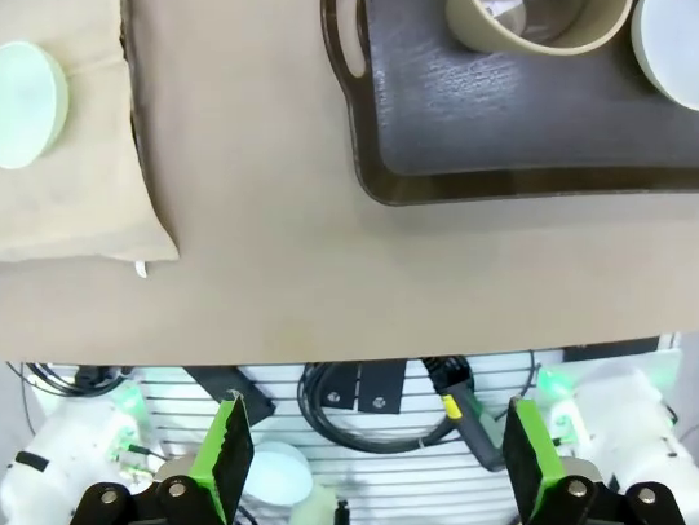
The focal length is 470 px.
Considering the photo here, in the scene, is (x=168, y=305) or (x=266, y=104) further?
(x=168, y=305)

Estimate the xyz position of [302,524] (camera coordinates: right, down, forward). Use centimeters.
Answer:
(-7.2, 38.6, 61.9)

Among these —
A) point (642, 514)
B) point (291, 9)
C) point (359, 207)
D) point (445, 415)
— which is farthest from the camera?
point (445, 415)

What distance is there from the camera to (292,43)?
0.346m

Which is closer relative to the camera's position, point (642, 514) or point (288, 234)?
point (642, 514)

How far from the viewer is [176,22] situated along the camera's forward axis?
34.3 centimetres

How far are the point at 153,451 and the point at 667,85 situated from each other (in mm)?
821

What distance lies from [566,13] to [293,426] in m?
0.620

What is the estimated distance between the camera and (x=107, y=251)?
415mm

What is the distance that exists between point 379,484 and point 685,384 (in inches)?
58.35

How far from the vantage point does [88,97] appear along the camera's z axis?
1.183ft

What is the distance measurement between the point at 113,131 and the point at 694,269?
573mm

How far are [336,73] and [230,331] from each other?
10.17 inches

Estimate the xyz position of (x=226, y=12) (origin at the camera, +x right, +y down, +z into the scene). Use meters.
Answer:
(-0.102, -0.205, 0.338)

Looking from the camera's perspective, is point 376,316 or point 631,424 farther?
point 631,424

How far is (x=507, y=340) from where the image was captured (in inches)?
16.87

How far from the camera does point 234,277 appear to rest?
0.423m

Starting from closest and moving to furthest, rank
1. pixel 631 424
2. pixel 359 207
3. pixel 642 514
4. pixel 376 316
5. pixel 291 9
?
1. pixel 642 514
2. pixel 291 9
3. pixel 359 207
4. pixel 376 316
5. pixel 631 424

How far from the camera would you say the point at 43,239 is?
39.9cm

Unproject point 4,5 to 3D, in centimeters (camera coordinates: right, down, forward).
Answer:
(-34.9, -26.0, 32.7)

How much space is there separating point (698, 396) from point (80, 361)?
6.694ft

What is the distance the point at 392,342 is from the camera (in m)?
0.437

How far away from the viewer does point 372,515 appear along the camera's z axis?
0.730m
